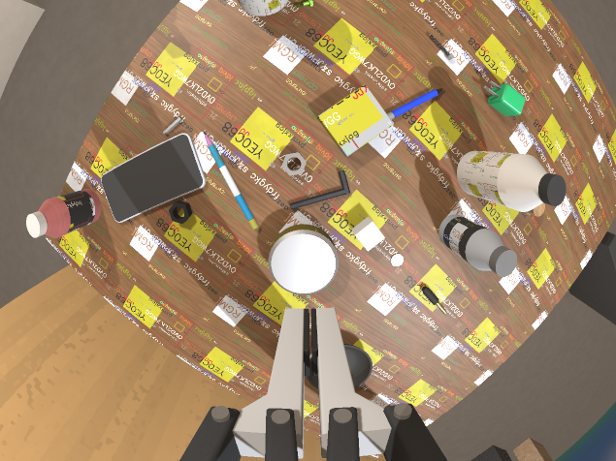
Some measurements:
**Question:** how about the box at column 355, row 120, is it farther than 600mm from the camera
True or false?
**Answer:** False.

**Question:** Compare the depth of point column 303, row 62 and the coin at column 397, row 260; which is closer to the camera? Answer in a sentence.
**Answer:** Measured from the camera, the closer of point column 303, row 62 and the coin at column 397, row 260 is point column 303, row 62.

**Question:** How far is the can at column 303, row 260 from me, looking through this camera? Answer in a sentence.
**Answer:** The can at column 303, row 260 appears at a camera distance of 348mm.

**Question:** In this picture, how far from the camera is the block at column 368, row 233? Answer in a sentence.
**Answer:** Seen from the camera, the block at column 368, row 233 lies at a depth of 348mm.

